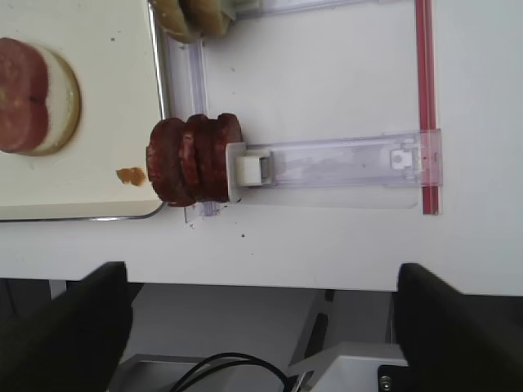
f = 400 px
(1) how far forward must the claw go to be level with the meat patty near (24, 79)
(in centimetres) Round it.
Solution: 22 cm.
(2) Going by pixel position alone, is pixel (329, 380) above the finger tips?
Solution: No.
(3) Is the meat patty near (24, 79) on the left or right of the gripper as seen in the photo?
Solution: Left.
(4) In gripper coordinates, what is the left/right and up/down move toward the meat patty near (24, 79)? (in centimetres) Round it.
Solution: Left 19 cm, up 3 cm.
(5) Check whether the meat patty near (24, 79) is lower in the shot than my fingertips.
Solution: No.
